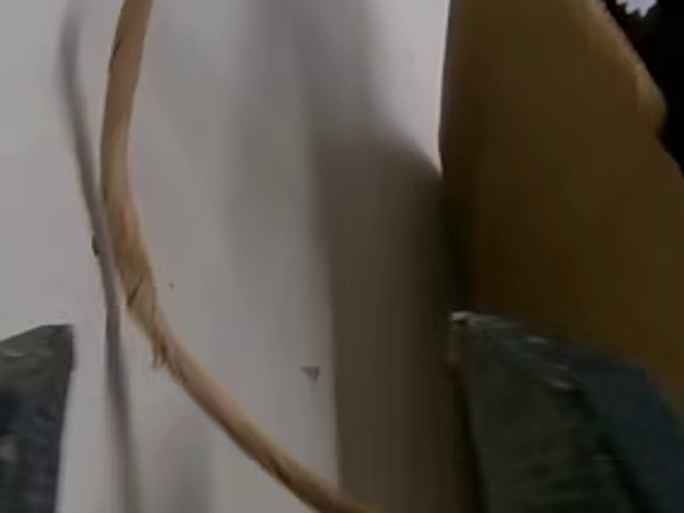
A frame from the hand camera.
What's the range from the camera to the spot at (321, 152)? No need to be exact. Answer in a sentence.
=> Judging by eye, the spot at (321, 152) is 196 mm from the camera.
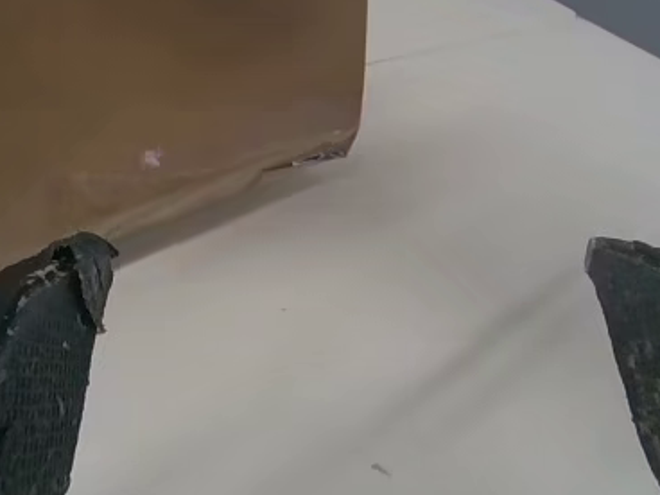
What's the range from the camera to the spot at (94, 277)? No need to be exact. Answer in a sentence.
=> Judging by eye, the spot at (94, 277) is 93 mm from the camera.
